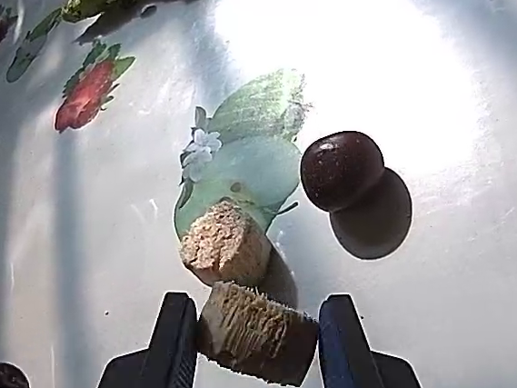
How long is the stray pale block located at (252, 333) physically? Answer in a sentence.

Based on the photo, the length of the stray pale block located at (252, 333) is estimated at 0.027 meters.

What's the actual width across the dark fruit located at (343, 165)? Answer in a sentence.

The width of the dark fruit located at (343, 165) is 0.027 meters.

closest to cam between the stray pale block located at (252, 333) and the dark fruit located at (343, 165)? Answer in a sentence.

Of the dark fruit located at (343, 165) and the stray pale block located at (252, 333), the one nearer the lens is the stray pale block.

